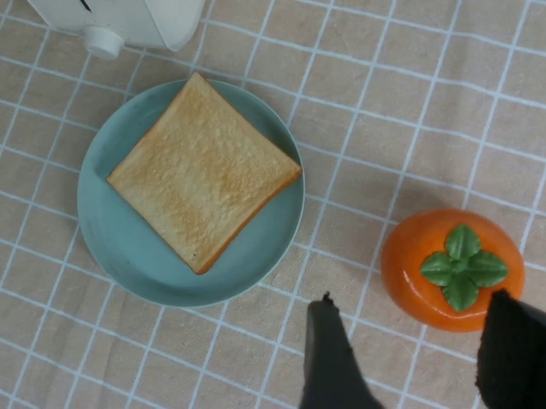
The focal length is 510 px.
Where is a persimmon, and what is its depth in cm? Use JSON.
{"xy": [450, 267], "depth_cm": 33.3}
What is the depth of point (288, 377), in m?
0.394
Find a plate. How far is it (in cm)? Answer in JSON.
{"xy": [106, 238], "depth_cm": 43.2}
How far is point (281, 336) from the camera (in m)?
0.400
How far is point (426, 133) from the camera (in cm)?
40.2
